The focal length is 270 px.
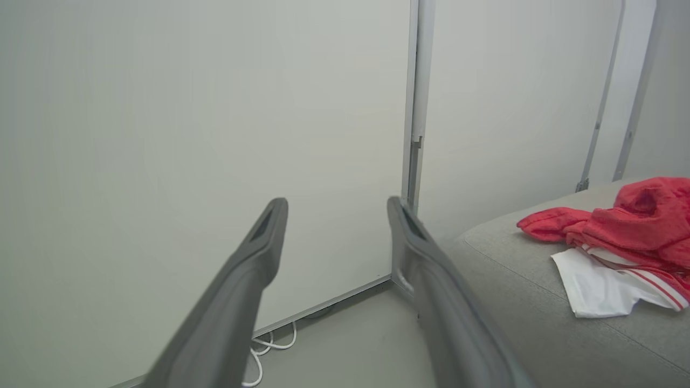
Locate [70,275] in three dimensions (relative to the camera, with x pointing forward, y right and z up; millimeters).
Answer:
(438, -481, -159)

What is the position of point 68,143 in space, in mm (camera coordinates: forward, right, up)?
(394, -433, 65)

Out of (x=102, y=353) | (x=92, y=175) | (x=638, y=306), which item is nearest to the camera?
(x=638, y=306)

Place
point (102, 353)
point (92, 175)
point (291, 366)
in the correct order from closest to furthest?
point (92, 175) → point (102, 353) → point (291, 366)

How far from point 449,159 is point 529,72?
1.445 ft

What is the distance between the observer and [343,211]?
27.10 inches

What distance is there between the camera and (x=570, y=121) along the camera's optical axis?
1137 millimetres

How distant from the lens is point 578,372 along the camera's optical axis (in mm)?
332

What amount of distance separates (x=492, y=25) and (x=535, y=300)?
2.464 ft

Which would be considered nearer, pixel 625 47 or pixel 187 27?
pixel 187 27

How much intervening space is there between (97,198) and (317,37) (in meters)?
0.497

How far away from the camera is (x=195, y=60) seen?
1.473ft

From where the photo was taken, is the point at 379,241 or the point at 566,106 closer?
the point at 379,241

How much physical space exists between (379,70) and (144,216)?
57.8 centimetres

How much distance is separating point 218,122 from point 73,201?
26.6cm

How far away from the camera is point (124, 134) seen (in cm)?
42.8

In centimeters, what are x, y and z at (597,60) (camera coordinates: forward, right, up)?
(110.6, 110.5, 54.8)

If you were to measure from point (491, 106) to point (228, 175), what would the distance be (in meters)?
0.821

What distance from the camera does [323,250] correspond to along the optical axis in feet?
2.271

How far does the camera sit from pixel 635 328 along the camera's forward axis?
0.304 meters

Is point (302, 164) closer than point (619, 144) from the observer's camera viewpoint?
Yes

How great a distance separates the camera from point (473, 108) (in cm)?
81.7

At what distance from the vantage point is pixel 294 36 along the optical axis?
0.516 m
